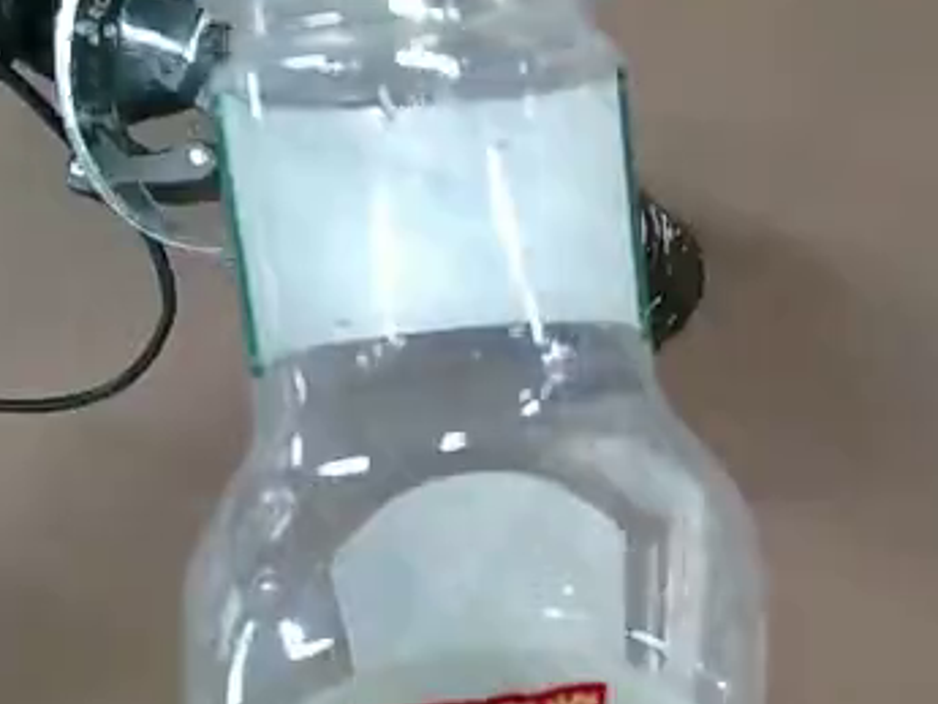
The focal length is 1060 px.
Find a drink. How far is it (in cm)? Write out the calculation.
Pixel: (460, 517)
Edge pixels: (240, 464), (721, 464)
Size in pixels = 721 - 240 = 481 px
True size ≈ 5.1 cm
Depth = focal length · true size / size in pixels = 1060 · 5.1 / 481 = 11.2 cm
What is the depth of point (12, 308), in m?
0.79
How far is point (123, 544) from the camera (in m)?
0.75
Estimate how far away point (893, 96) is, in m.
0.58
